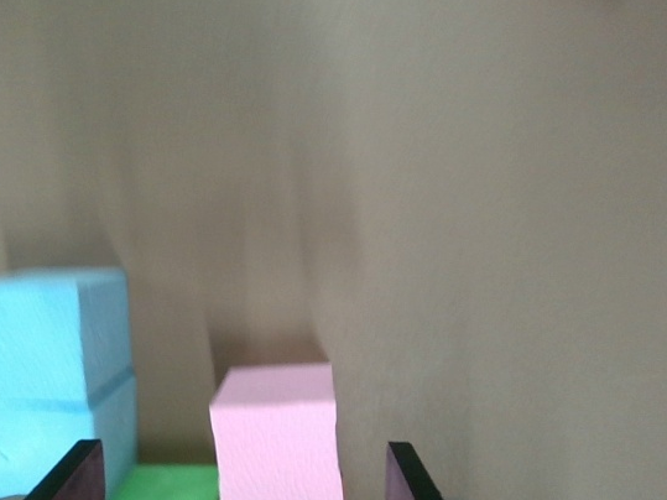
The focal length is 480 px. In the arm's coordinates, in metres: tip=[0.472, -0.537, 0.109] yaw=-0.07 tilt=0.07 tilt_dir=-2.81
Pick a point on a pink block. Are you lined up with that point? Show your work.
Pink block: at (272, 412)
Where the gripper would land: (259, 415)
Offset right in the picture ≈ 0.006 m
Offset up in the picture ≈ 0.001 m
Picture right, in the arm's axes = (cos(yaw), sin(yaw)) = (cos(-0.07), sin(-0.07)) = (0.998, -0.070)
Picture up, in the arm's axes = (-sin(yaw), cos(yaw)) = (0.070, 0.998)
Move = offset right × picture right + offset up × picture up = 0.006 × (0.998, -0.070) + 0.001 × (0.070, 0.998) = (0.006, 0.001) m
Target = tip + move = (0.472, -0.537) + (0.006, 0.001) = (0.478, -0.536) m
Distance to move = √(0.006² + 0.001²) = 0.006 m
Lined up (within 0.02 m)? 0.006 < 0.02, so yes
